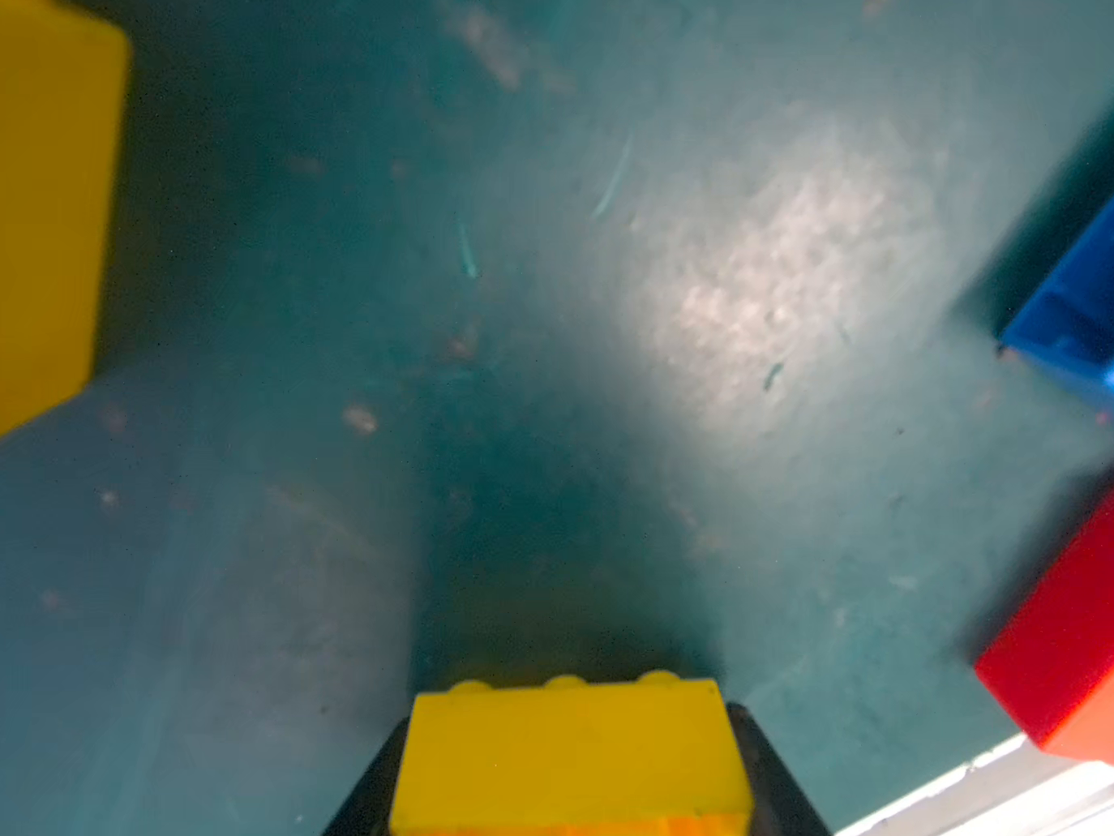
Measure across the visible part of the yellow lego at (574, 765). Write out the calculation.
Actual size ≈ 4.8 cm
Edge pixels: (401, 765), (743, 765)
Size in pixels = 743 - 401 = 342 px
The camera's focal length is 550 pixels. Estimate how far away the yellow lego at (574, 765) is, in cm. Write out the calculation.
Depth = focal length * actual size / size in pixels = 550 * 4.8 / 342 = 7.7 cm
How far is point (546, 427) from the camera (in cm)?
7.7
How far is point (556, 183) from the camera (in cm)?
6.4
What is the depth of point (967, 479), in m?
0.09
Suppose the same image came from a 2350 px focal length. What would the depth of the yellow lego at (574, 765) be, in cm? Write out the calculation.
Depth = focal length * actual size / size in pixels = 2350 * 4.8 / 342 = 33.0 cm
